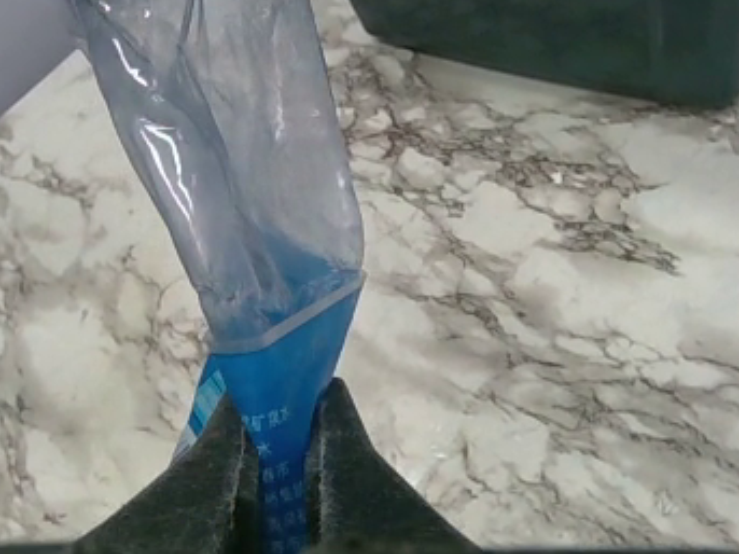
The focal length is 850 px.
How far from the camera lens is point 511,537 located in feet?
1.208

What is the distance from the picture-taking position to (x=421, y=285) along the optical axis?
0.463 metres

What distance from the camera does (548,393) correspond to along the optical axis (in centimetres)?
40.2

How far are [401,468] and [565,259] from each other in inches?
5.44

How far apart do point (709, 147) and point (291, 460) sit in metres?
0.400

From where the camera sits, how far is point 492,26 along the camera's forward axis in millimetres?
500

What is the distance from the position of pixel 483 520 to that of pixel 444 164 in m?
0.220

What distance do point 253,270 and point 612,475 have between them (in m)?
0.294

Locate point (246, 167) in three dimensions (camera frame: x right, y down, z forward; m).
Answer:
(-0.017, -0.015, 0.118)

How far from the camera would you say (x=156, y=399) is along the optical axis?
1.560ft

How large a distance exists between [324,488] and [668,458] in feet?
1.014

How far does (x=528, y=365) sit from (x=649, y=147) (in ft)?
0.482

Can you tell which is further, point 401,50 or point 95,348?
point 401,50

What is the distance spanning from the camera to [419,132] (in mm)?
532

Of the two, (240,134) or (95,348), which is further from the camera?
(95,348)

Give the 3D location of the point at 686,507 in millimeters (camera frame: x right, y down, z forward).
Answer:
(131, 96, 353)

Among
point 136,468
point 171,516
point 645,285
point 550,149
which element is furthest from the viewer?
point 550,149

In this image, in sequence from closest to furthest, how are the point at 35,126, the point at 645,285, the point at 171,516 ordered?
the point at 171,516
the point at 645,285
the point at 35,126

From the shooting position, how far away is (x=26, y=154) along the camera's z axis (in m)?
0.663

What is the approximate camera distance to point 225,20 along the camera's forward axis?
0.118 meters

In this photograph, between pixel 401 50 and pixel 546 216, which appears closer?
pixel 546 216

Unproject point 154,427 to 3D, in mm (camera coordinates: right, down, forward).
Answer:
(-120, 84, 465)

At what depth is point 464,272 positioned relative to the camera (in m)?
0.459
